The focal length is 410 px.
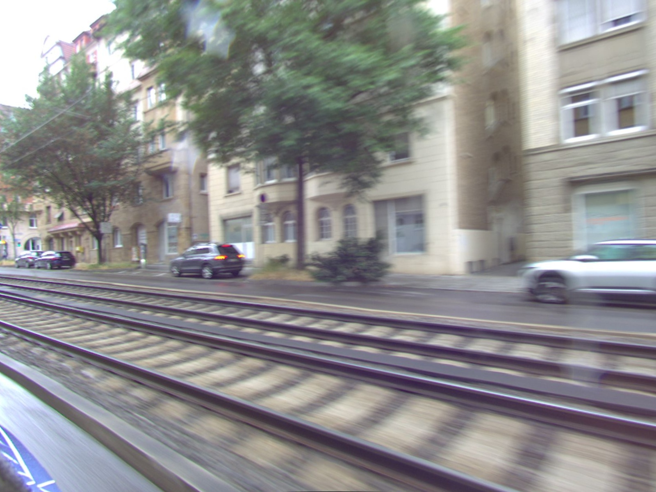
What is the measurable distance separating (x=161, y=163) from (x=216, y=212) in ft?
21.7

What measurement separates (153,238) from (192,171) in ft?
20.2

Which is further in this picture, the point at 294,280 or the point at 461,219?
the point at 461,219

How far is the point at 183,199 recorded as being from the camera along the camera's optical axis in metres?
28.8

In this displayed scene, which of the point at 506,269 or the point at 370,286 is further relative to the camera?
the point at 506,269

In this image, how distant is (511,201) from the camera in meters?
23.7

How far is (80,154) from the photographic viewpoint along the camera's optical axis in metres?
24.5

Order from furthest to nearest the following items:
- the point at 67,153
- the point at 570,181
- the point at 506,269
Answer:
the point at 67,153 → the point at 506,269 → the point at 570,181

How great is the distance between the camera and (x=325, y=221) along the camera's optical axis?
73.3ft

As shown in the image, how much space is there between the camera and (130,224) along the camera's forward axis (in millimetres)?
33712

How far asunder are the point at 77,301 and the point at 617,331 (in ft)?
47.6

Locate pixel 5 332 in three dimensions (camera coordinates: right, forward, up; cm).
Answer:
(-588, 761, -153)

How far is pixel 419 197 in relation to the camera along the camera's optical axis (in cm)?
1779

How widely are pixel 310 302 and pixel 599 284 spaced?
6902mm

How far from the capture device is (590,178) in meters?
13.5

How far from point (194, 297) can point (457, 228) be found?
35.5ft

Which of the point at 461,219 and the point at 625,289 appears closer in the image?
the point at 625,289

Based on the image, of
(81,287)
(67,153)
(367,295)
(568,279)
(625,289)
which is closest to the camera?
(625,289)

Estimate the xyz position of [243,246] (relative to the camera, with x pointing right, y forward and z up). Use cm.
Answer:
(-516, 2528, -4)

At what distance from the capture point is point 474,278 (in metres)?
15.6

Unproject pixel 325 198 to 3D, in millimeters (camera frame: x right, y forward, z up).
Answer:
(-117, 20370, 2293)

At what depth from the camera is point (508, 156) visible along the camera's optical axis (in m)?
23.8

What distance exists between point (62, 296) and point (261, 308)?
8.19 meters
